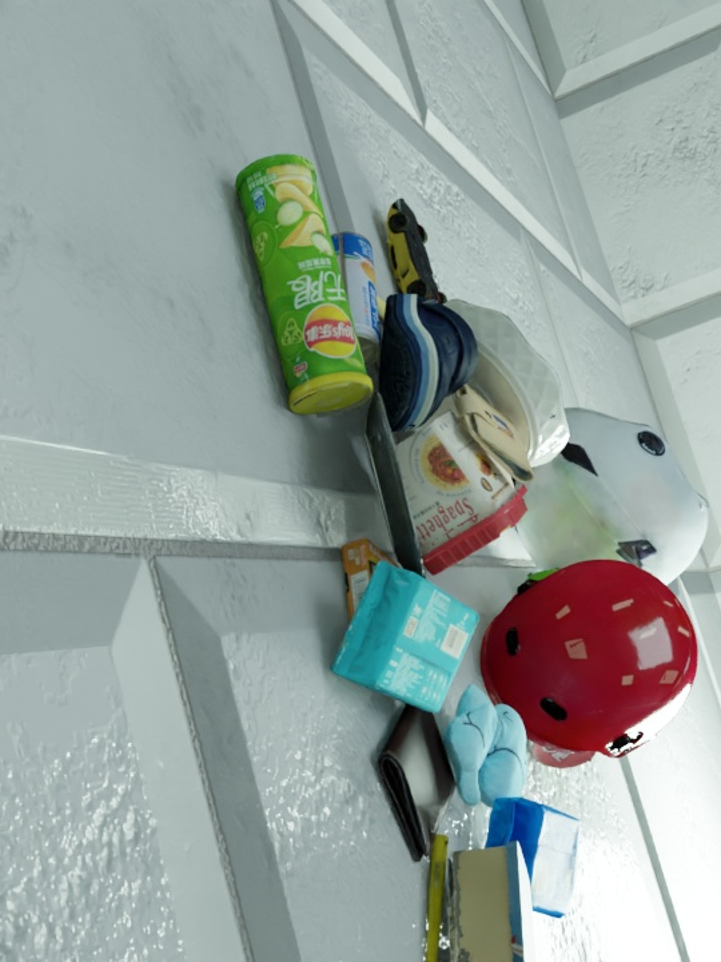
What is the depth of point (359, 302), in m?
1.13
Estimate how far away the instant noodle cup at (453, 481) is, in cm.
116.9
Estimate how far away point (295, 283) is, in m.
1.00
